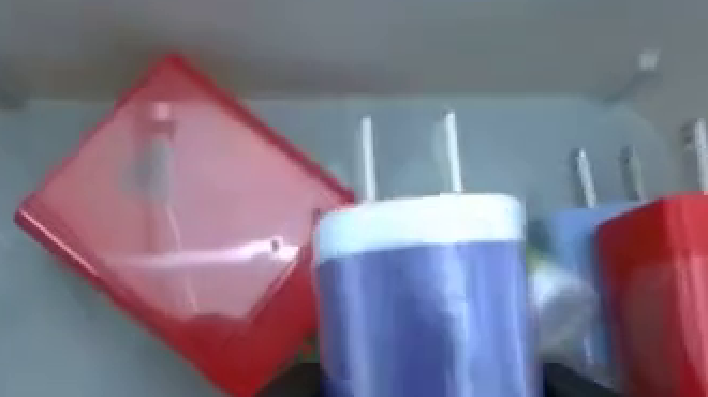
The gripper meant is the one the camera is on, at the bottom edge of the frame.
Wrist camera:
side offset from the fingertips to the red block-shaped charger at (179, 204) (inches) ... left: 1.8
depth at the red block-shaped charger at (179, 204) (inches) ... 5.4
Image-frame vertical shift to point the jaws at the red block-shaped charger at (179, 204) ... up
